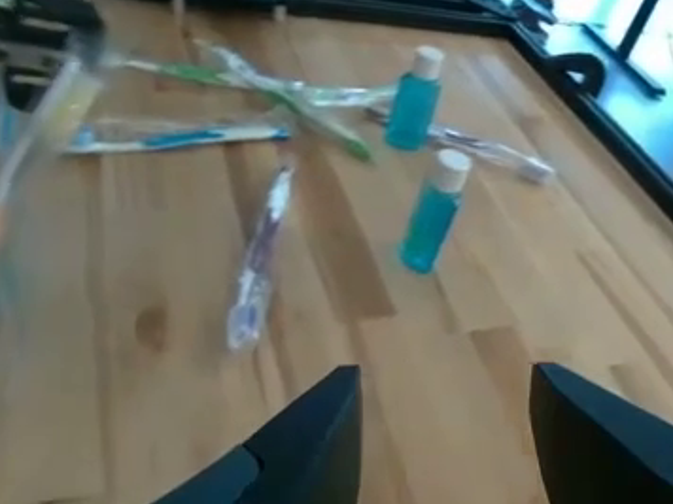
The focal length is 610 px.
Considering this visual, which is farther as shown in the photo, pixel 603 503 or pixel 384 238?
pixel 384 238

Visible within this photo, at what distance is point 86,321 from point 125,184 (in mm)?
126

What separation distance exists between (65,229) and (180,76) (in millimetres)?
216

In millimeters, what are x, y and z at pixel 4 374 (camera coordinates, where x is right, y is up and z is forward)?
(-167, -63, 322)

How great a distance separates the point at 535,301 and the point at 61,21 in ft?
1.105

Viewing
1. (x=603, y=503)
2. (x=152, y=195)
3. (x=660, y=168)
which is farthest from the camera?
(x=660, y=168)

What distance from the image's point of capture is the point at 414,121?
21.10 inches

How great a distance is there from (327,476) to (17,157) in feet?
0.803

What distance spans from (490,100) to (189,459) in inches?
19.85

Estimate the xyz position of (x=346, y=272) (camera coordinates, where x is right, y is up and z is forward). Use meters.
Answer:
(0.008, -0.015, 0.422)

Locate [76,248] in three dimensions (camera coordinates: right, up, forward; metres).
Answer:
(-0.158, 0.002, 0.392)

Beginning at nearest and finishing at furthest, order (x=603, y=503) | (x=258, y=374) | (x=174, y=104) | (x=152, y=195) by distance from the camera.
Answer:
(x=603, y=503), (x=258, y=374), (x=152, y=195), (x=174, y=104)

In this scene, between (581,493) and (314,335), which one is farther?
(314,335)

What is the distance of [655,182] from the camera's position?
58.0 centimetres

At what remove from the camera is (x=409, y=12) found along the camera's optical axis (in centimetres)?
75.4

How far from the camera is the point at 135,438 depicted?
308 millimetres

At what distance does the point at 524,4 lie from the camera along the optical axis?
3.095 metres

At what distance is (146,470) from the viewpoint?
297 mm

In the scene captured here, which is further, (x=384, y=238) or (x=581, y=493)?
(x=384, y=238)

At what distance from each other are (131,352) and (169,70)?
0.308 meters

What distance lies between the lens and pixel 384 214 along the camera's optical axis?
18.81 inches

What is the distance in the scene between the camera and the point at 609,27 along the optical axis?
135.98 inches

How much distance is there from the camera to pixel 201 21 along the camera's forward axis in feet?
2.123
